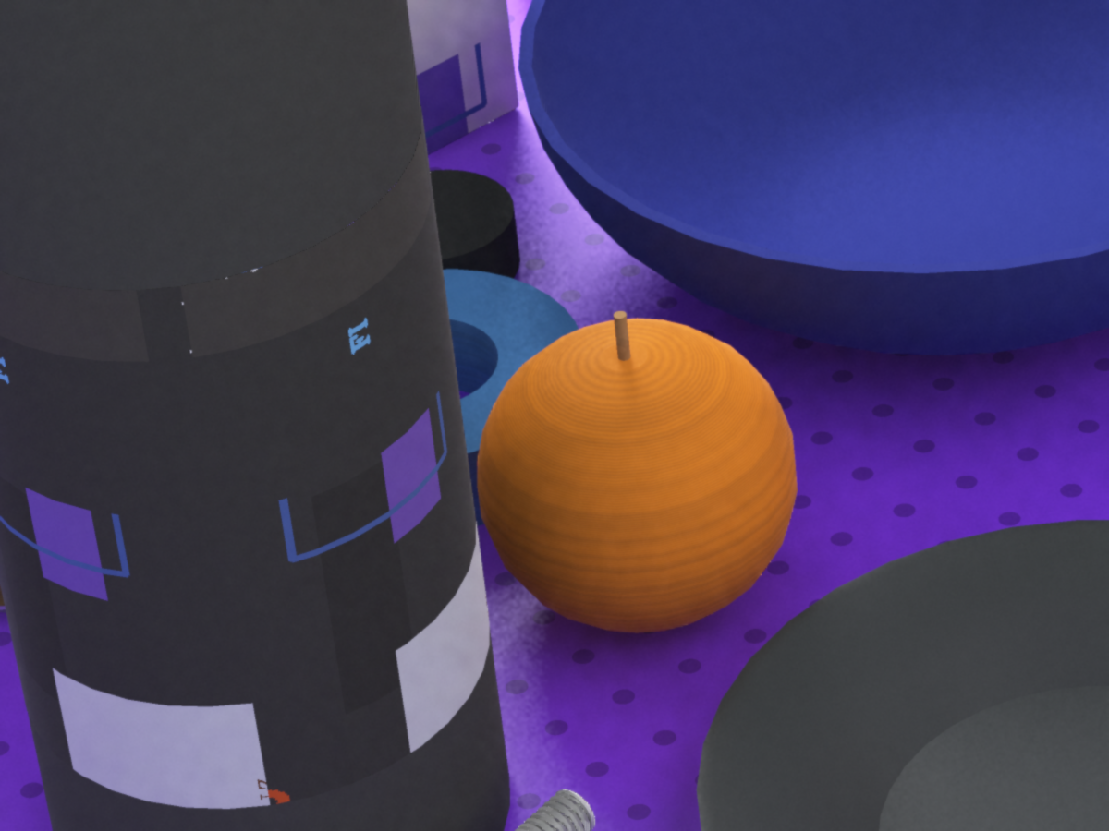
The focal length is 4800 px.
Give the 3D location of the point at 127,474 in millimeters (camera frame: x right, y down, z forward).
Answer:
(-73, 10, 820)

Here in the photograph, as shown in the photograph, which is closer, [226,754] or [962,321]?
[226,754]

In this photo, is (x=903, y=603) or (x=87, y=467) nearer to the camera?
(x=87, y=467)

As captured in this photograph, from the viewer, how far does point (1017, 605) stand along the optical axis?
932 millimetres

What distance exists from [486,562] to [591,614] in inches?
1.93

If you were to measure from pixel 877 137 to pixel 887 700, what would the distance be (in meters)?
0.202

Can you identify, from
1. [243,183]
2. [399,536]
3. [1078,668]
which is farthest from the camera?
[1078,668]

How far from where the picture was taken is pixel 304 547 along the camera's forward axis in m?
0.833

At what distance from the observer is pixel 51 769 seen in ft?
2.912

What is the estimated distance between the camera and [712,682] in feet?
3.089

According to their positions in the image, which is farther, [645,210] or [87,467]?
[645,210]

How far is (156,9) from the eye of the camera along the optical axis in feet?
2.506

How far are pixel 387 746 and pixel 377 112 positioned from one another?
12.8 cm

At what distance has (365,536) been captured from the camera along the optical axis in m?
0.839

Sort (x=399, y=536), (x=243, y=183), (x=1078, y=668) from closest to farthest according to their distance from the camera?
(x=243, y=183)
(x=399, y=536)
(x=1078, y=668)

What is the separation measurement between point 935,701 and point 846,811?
0.036 metres

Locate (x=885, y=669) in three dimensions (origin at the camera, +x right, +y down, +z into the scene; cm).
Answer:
(6.4, 4.9, 92.2)

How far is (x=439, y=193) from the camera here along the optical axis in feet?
3.485

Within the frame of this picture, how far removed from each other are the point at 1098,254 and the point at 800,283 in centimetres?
6.0

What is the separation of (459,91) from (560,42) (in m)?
0.047

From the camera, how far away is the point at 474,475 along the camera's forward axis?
0.981 meters

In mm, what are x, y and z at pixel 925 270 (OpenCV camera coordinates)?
(74, -29, 956)

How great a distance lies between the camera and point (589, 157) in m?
1.044
